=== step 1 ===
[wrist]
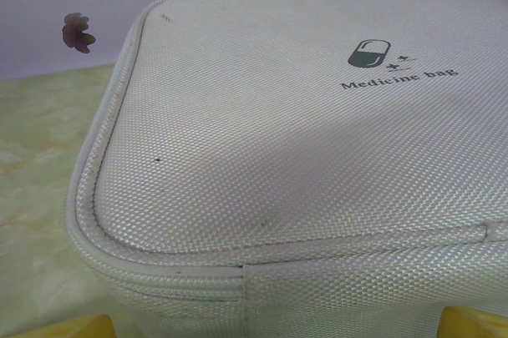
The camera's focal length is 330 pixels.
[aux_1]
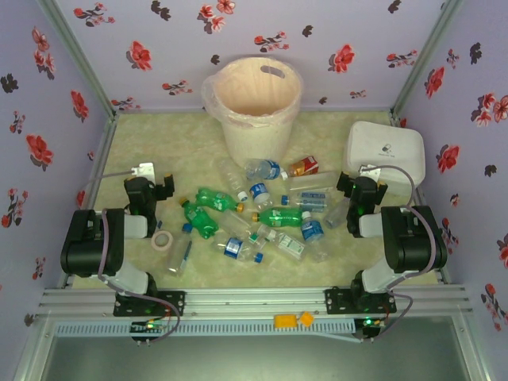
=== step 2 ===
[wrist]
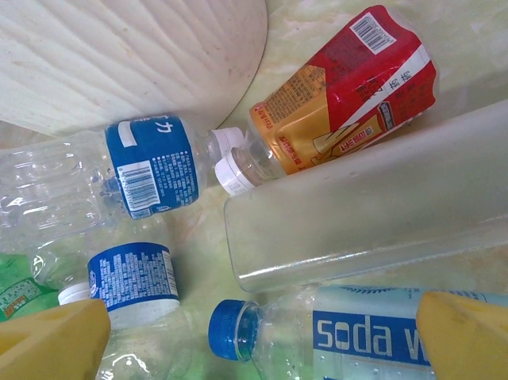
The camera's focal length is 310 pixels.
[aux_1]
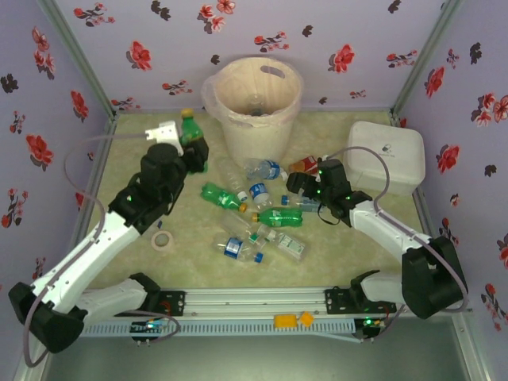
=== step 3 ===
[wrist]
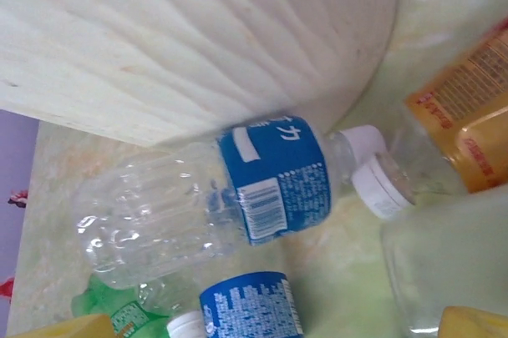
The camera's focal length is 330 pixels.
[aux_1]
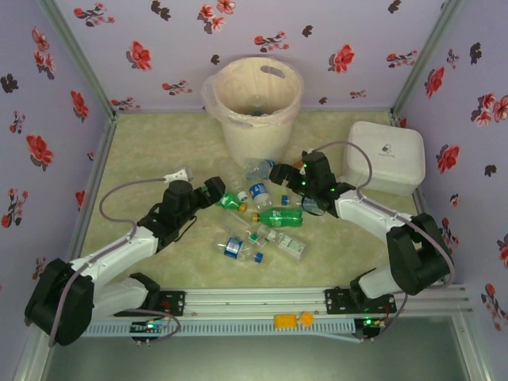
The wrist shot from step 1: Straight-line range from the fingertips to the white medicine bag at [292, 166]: 5.0 cm.
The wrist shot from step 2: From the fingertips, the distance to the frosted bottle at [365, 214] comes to 7.1 cm.
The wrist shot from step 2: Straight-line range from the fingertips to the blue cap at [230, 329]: 8.4 cm.
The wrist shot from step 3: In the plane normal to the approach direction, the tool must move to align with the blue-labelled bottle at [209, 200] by 3.0 cm left and 0.7 cm up.
